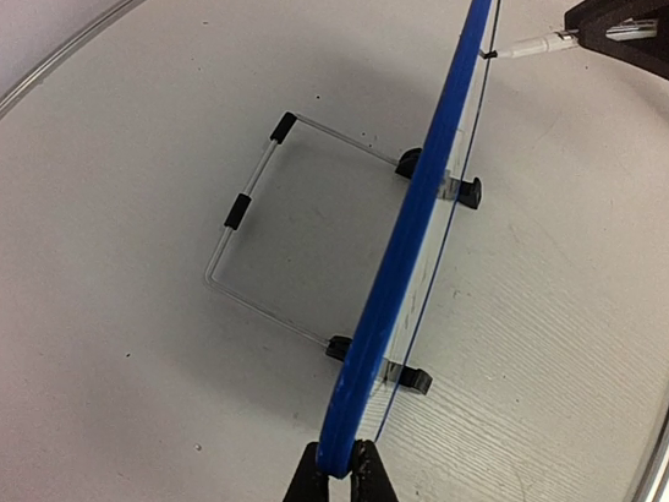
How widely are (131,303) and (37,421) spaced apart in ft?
0.403

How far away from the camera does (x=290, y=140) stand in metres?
0.341

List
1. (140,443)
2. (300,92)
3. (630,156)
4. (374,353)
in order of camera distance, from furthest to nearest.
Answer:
(630,156) > (300,92) > (140,443) > (374,353)

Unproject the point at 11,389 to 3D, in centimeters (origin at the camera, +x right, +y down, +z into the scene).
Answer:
(-25.1, 10.8, 24.4)

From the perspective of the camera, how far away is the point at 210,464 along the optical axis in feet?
0.813

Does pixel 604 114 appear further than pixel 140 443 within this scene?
Yes

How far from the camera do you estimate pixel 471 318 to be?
303mm

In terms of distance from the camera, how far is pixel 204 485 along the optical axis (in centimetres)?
24.2

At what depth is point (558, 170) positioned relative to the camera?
36.4 cm

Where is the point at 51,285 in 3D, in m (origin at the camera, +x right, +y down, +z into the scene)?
(-0.223, 0.028, 0.277)

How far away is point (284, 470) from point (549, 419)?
0.671 feet

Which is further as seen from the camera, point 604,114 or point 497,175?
point 604,114

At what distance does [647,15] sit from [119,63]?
0.451 metres

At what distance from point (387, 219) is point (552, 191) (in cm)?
17.0

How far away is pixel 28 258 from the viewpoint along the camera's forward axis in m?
0.282

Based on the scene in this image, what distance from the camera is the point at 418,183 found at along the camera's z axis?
81mm

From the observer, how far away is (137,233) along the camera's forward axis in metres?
0.300
